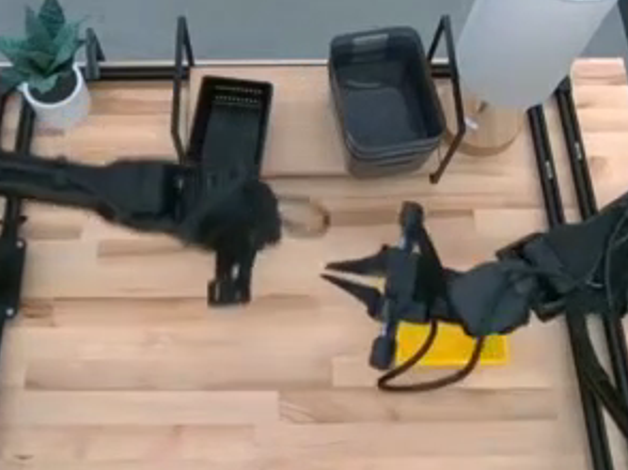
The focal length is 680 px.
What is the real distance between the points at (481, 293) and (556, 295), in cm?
10.4
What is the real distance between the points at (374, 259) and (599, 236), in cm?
22.5
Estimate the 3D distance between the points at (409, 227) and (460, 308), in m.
0.098
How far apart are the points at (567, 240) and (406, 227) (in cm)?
15.9
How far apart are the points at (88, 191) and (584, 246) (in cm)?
50.0
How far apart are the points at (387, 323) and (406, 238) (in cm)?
9.8
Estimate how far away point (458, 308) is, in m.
0.692
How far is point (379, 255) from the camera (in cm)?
73.2
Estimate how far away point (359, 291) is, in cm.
73.4
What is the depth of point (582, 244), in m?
0.676
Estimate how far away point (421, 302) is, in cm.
66.6
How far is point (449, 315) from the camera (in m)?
0.693
